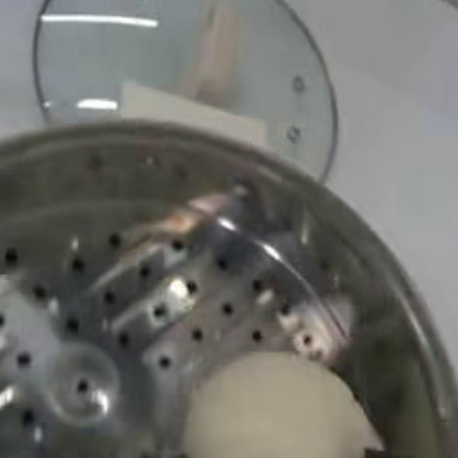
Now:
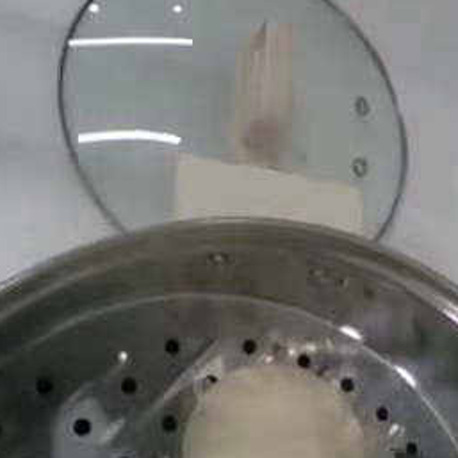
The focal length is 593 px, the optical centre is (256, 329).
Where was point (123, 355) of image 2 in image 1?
[75, 243]
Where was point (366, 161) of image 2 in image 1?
[299, 130]
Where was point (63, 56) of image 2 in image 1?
[37, 28]
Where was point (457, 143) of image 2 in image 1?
[382, 124]
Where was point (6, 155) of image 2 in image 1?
out of view
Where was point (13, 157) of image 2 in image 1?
out of view
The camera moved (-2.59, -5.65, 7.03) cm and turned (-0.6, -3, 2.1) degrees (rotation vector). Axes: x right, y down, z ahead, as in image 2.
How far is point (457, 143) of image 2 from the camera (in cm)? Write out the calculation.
In image 1: (382, 124)
Lens distortion: small
With the camera's turn undone = (382, 124) rotated by (0.6, 3, -2.1) degrees = (407, 109)
Shift in x = 407 - 457 = -50 px
Pixels from centre = 407 - 256 = 151 px
Depth = (focal length × move right - pixels from centre × move ahead) / shift = (593 × (-2.59) - 151 × 7.03) / (-50) = (-1535.87 - 1061.53) / (-50) = -2597.4 / (-50) = 51.9 cm
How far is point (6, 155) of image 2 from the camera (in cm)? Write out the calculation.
In image 1: out of view, so can't triangulate
Depth ≈ 39.8 cm
